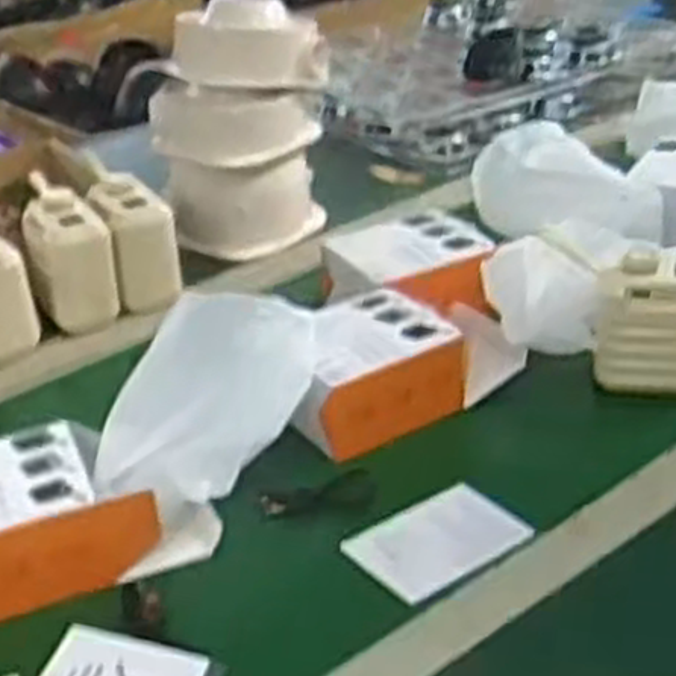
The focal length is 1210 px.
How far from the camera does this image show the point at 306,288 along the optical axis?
1060 mm

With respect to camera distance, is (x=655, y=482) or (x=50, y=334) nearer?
(x=655, y=482)

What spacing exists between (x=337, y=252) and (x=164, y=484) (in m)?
0.302

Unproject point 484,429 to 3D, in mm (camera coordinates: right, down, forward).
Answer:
(110, 69, 911)

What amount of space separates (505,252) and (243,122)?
0.293m

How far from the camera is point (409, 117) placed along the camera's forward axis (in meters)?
1.317

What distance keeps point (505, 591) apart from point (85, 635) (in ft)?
0.796

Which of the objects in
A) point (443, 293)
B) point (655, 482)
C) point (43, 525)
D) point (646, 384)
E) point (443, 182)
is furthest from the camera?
point (443, 182)

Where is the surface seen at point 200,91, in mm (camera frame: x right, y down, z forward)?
(-124, -223, 1095)

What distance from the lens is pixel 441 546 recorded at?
0.739 m

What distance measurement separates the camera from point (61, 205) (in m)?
0.989

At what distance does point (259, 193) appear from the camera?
1.073 metres

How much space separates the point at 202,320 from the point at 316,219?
1.254ft

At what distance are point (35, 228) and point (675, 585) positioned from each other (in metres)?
0.579

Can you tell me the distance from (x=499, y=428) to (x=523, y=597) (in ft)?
0.761

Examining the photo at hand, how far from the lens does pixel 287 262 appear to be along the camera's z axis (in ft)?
3.534

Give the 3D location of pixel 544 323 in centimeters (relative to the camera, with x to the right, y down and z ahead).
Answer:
(15.1, -1.0, 88.4)

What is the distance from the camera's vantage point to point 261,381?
2.576 feet

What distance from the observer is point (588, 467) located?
0.920 m

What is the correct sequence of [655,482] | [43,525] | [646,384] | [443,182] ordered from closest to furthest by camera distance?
[43,525], [655,482], [646,384], [443,182]

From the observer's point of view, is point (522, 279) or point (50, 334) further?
point (50, 334)

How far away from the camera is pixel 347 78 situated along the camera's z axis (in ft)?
4.691

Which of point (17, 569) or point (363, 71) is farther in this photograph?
point (363, 71)
